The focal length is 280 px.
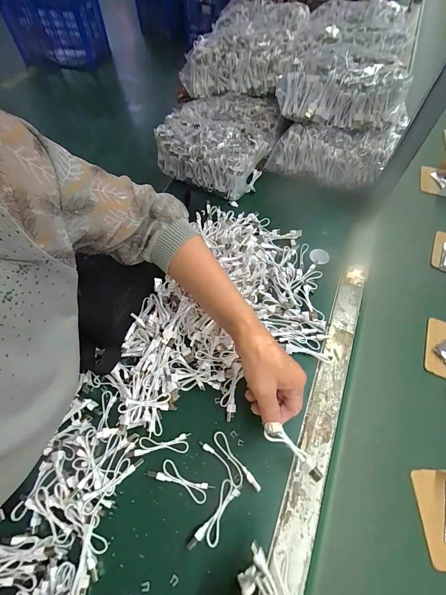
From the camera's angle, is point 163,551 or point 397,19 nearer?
point 163,551

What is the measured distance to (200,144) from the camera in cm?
53.3

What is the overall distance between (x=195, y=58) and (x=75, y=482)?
2.542 feet

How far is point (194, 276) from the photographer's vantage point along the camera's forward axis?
334 mm

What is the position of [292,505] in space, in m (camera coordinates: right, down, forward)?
(0.082, 0.246, 0.332)

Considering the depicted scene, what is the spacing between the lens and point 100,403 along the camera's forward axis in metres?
0.390

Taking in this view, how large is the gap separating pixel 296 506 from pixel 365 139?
0.596m

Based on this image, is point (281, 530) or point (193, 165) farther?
point (193, 165)

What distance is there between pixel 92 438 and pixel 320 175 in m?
0.616

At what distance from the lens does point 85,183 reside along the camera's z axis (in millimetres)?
252

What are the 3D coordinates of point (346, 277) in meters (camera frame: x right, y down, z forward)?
(0.215, -0.034, 0.488)

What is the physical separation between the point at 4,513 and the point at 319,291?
19.95 inches

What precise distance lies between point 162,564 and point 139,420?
14.9cm

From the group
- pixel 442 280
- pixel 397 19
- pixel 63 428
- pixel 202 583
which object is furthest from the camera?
pixel 397 19

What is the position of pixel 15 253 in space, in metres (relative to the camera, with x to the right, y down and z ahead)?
(-0.160, -0.034, 0.216)

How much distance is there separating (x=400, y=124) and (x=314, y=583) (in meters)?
0.782

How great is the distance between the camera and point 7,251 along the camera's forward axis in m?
0.211

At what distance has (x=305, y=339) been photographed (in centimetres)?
42.0

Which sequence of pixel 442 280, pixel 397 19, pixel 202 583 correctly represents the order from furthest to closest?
pixel 397 19, pixel 442 280, pixel 202 583

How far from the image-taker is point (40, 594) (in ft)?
0.938

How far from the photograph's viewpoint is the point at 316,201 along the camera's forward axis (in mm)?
585

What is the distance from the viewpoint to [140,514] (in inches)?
12.85

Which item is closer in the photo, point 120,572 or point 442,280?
point 120,572
